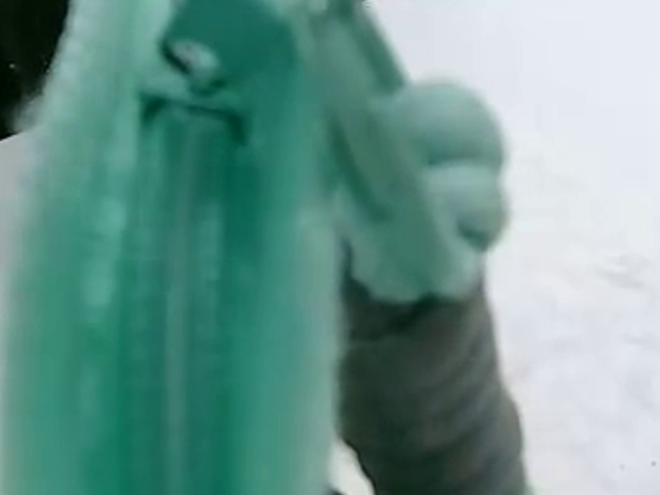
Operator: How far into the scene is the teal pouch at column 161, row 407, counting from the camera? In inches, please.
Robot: 4 in
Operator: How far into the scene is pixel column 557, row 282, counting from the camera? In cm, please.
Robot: 33 cm
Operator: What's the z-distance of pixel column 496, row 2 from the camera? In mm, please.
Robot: 473 mm
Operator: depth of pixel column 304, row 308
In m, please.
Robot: 0.11 m
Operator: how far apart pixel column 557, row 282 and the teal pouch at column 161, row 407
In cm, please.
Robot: 24 cm
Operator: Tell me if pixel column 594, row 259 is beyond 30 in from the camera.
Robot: No
